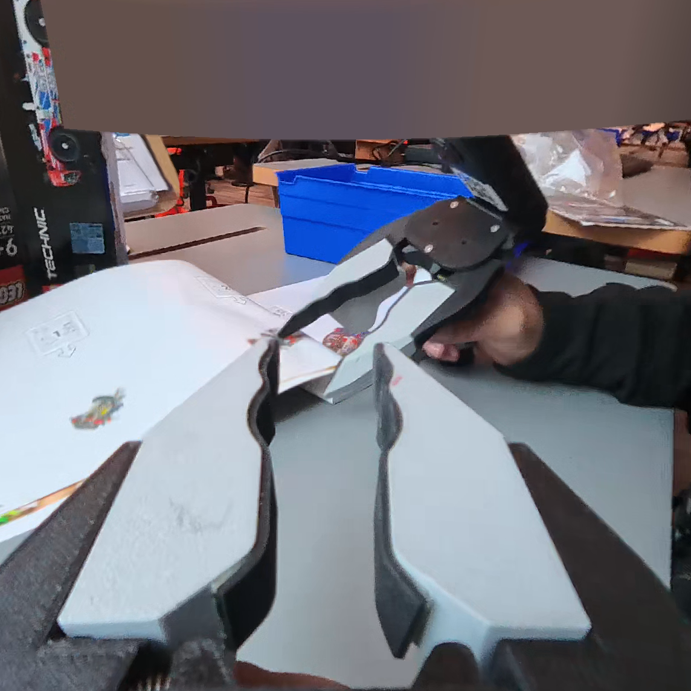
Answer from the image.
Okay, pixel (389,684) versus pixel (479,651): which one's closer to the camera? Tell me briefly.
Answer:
From the camera's viewpoint, the closer of pixel (389,684) and pixel (479,651) is pixel (479,651).
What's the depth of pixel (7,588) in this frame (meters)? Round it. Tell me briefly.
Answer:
From the viewpoint of this photo, pixel (7,588) is 0.06 meters away.
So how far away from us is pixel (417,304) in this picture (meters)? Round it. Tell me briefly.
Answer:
Pixel (417,304) is at a depth of 0.31 meters.
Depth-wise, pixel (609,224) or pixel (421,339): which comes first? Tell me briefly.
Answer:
The nearer to the camera, of pixel (609,224) and pixel (421,339), is pixel (421,339).
